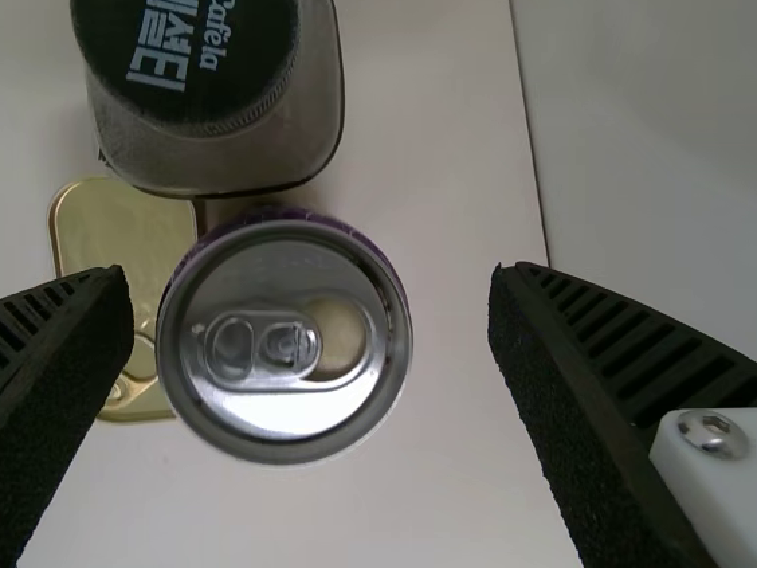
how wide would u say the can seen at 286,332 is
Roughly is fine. 2 inches.
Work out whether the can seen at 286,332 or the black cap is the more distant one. The can.
